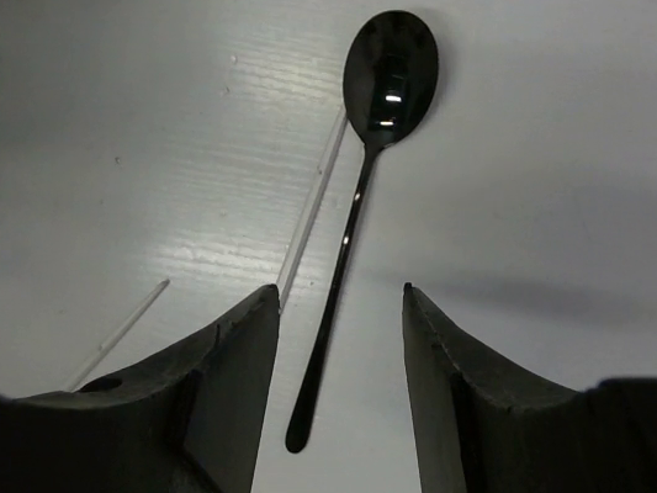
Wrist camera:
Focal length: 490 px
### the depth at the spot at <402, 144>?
0.211 m.

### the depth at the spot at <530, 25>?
0.192 m.

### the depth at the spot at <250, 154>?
0.224 m.

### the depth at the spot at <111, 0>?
0.223 m.

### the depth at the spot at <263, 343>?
0.125 m.

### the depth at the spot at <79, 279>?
0.254 m.

